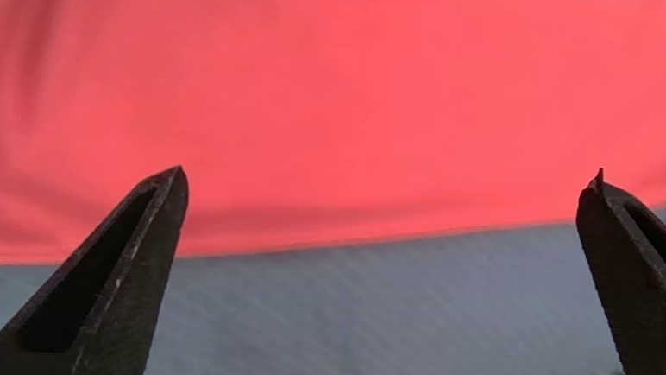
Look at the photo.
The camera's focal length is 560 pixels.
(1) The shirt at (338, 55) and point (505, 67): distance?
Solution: The direct distance between the shirt at (338, 55) and point (505, 67) works out to 8.1 cm.
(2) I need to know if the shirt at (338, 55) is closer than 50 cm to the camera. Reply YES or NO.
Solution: YES.
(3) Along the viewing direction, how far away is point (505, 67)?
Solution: The range from the camera to point (505, 67) is 24.3 cm.
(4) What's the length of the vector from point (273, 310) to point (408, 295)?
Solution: The segment joining point (273, 310) and point (408, 295) has a length of 6.5 cm.
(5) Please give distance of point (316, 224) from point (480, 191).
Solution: As the crow flies, point (316, 224) to point (480, 191) is 7.7 cm.
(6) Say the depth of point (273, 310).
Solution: Point (273, 310) is at a depth of 22.0 cm.
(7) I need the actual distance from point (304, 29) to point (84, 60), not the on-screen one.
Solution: Between point (304, 29) and point (84, 60), the distance is 7.4 cm.
